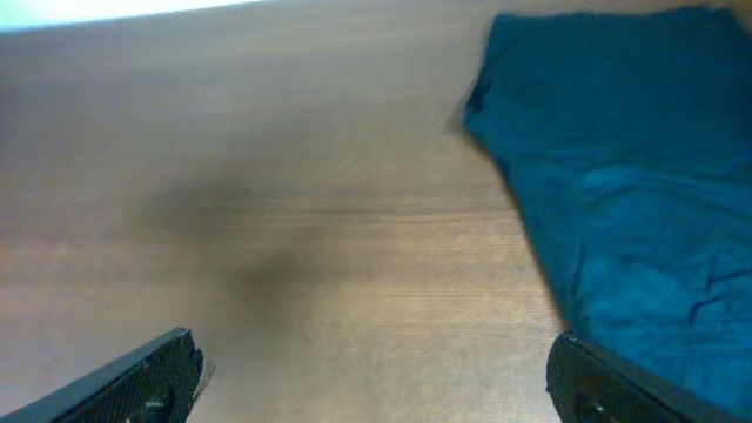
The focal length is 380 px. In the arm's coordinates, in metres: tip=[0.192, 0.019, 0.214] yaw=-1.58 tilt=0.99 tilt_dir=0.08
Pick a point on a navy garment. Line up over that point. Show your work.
Navy garment: at (609, 111)
Spot straight below the gripper: (411, 414)
Gap right in the image ≈ 0.217 m
Gap up in the image ≈ 0.278 m
Image right, in the arm's axes = (cos(yaw), sin(yaw)) = (cos(-1.58), sin(-1.58)) = (-0.009, -1.000)
Image up, in the arm's axes = (-sin(yaw), cos(yaw)) = (1.000, -0.009)
Move = gap right × image right + gap up × image up = 0.217 × (-0.009, -1.000) + 0.278 × (1.000, -0.009) = (0.276, -0.220) m
New position = tip + move = (0.192, 0.019) + (0.276, -0.220) = (0.468, -0.201) m
Distance to move = √(0.276² + (-0.220)²) = 0.353 m
Lined up before the move (within 0.02 m)? 0.353 ≥ 0.02, so no
